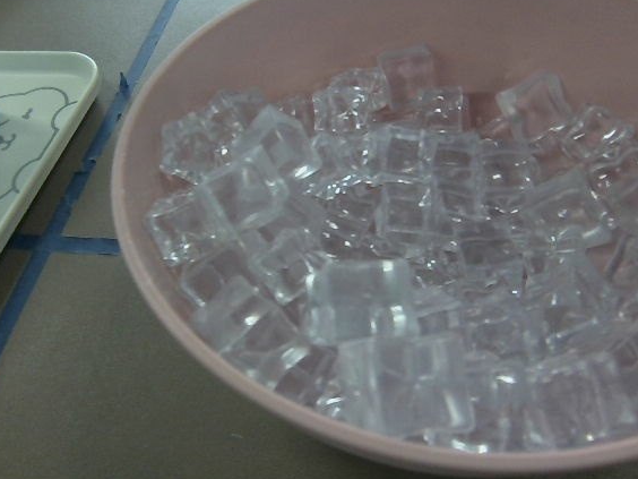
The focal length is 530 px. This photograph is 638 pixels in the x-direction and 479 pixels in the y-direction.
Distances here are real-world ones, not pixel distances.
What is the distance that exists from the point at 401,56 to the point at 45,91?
0.244 metres

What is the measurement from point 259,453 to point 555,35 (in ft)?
0.668

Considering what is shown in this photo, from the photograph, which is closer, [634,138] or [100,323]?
[634,138]

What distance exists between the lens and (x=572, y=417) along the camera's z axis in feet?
0.430

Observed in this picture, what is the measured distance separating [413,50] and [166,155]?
123 millimetres

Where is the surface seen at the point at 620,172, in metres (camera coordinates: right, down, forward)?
(0.113, -0.025, 0.197)

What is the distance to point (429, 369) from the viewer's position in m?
0.128

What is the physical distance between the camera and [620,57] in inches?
7.94

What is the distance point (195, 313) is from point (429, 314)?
0.064 meters

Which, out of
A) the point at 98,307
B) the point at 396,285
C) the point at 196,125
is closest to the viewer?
the point at 396,285

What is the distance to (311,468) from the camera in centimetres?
19.6

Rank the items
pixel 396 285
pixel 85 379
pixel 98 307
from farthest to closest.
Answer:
pixel 98 307, pixel 85 379, pixel 396 285

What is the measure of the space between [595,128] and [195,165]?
157mm

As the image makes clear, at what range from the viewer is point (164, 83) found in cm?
18.4

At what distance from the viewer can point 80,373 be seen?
22.6 cm

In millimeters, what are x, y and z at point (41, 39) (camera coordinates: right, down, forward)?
(-206, -149, 385)

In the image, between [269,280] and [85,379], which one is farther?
[85,379]

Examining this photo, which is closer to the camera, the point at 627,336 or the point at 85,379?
the point at 627,336

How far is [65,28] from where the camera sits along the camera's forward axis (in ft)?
1.285

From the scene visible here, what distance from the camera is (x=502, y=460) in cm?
10.3

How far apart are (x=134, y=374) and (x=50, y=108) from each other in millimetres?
203

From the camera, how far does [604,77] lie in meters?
0.209

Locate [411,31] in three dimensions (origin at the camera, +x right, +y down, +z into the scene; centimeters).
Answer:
(4.1, -9.2, 23.2)
